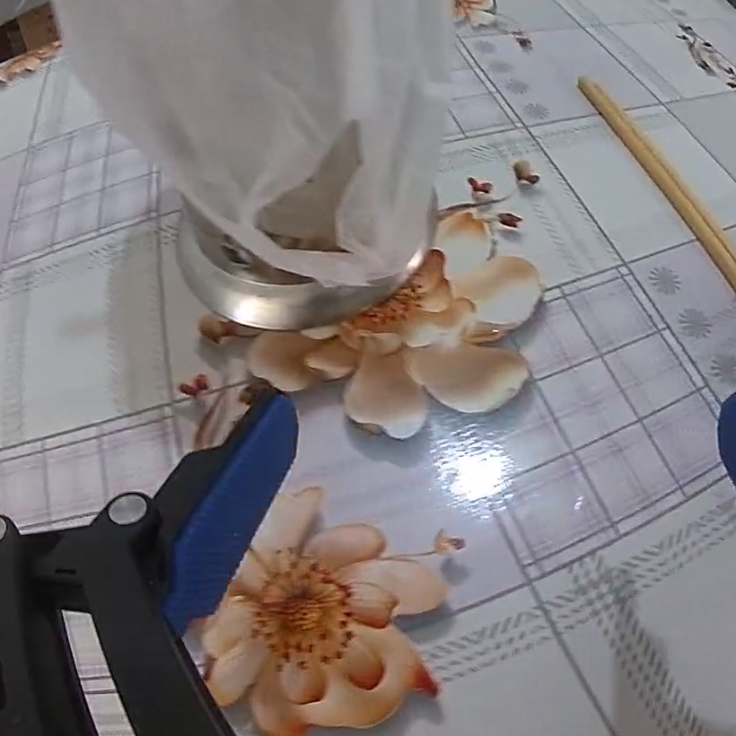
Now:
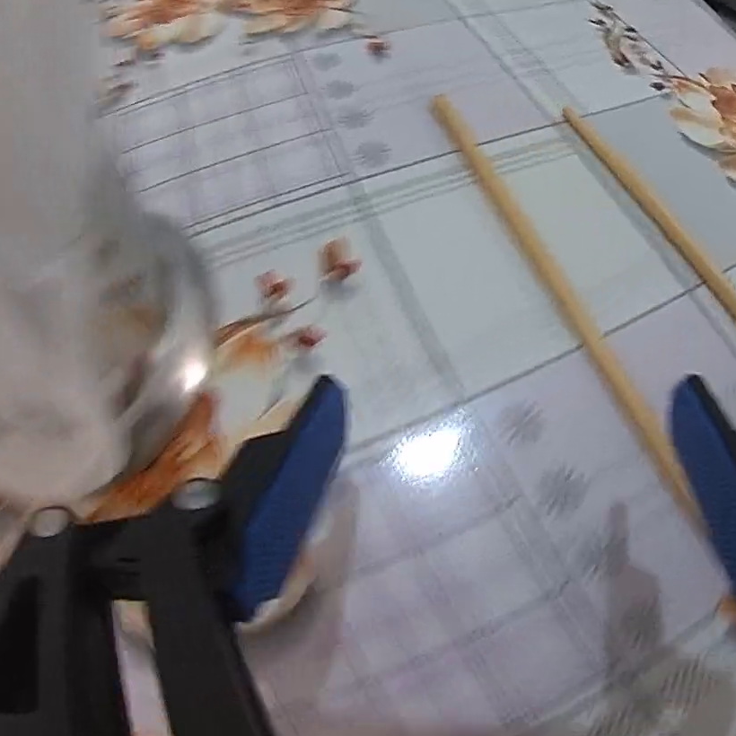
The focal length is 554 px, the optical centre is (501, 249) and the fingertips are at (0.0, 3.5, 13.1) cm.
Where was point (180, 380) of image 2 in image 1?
[414, 245]
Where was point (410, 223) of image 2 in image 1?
[571, 155]
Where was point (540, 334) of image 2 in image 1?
[671, 228]
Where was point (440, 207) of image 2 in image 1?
[592, 147]
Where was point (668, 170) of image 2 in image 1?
out of view
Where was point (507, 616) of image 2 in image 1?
[670, 403]
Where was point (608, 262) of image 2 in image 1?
[711, 191]
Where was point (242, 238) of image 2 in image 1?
[451, 154]
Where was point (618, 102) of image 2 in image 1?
[704, 93]
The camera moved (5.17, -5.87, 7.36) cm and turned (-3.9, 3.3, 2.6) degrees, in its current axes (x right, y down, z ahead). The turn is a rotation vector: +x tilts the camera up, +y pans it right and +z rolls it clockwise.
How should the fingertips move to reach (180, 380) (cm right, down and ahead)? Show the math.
In image 1: (414, 245)
Lens distortion: too large to triangulate
Depth by eye ≈ 14.8 cm
Right of the camera ≈ -10.0 cm
Down from the camera ≈ 4.1 cm
From the fingertips = (right, down, depth) − fingertips = (-10.0, 4.1, 14.8) − (0.0, 3.5, 13.1) = (-10.0, 0.6, 1.7) cm
Would the fingertips close on that exact spot? no
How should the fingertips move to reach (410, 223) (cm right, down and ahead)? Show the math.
In image 1: (571, 155)
Lens distortion: small
Without the rotation = (571, 155) rotated by (3.9, -3.3, -2.6) degrees = (534, 114)
Disparity in x = 534 − 410 = 124 px
Pixels from centre = 534 − 501 = 33 px
Depth = (focal length × move right − pixels from centre × move ahead) ÷ disparity = (554 × 5.17 − 33 × 7.36) ÷ 124 = (2864.18 − 242.88) ÷ 124 = 2621.3 ÷ 124 = 21.1 cm
Right of the camera = (x − centre x) × depth ÷ focal length = (410 − 501) × 21.1 ÷ 554 = -3.5 cm
Down from the camera = (y − centre y) × depth ÷ focal length = (223 − 249) × 21.1 ÷ 554 = -1.0 cm
From the fingertips = (right, down, depth) − fingertips = (-3.5, -1.0, 21.1) − (0.0, 3.5, 13.1) = (-3.5, -4.5, 8.0) cm
Would the fingertips close on that exact spot? no
